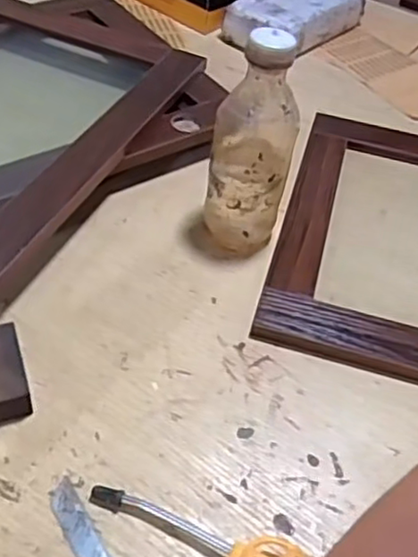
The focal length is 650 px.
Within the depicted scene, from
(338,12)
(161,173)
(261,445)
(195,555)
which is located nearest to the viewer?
(195,555)

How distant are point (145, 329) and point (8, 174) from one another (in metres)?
0.202

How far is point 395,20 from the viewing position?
40.84 inches

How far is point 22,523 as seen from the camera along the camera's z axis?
448mm

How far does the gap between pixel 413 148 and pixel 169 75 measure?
0.993 feet

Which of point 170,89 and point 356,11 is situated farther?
point 356,11

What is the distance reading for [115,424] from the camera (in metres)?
0.500

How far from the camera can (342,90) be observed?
0.869 metres

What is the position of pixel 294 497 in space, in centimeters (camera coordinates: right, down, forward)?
(6.0, 15.1, 47.7)

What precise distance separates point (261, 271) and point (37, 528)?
282mm

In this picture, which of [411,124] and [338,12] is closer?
[411,124]

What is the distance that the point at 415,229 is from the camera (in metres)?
0.677

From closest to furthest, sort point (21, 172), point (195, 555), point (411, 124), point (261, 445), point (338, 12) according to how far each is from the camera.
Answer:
point (195, 555), point (261, 445), point (21, 172), point (411, 124), point (338, 12)

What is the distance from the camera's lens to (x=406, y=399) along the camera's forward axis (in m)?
0.538

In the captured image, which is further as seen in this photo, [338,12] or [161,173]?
[338,12]

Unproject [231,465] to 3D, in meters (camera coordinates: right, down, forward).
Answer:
(0.017, 0.132, 0.489)

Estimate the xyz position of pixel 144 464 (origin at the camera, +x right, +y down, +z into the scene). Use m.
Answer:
(-0.045, 0.129, 0.480)

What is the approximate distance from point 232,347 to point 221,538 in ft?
0.507

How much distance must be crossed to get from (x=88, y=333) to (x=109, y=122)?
235 mm

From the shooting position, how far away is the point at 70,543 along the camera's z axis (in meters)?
0.443

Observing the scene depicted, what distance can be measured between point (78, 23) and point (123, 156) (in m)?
0.272

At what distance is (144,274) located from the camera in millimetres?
603

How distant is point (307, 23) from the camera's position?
2.909ft
